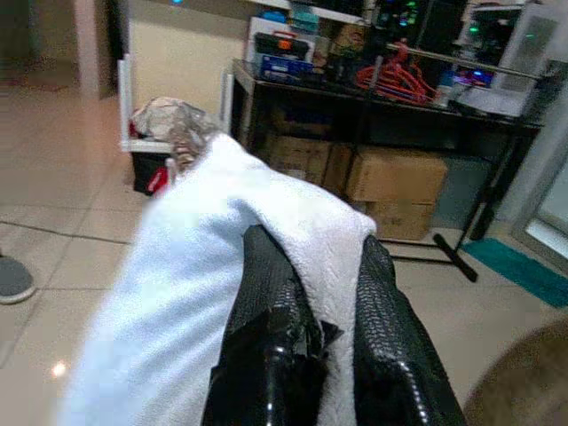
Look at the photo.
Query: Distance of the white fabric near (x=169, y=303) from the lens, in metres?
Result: 0.117
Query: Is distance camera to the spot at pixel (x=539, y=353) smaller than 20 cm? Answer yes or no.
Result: No
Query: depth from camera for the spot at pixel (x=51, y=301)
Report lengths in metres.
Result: 1.089
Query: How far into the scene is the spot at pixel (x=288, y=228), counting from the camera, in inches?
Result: 2.7
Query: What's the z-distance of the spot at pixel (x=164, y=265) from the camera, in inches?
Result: 5.0
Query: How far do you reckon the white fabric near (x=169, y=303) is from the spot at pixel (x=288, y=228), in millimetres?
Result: 66
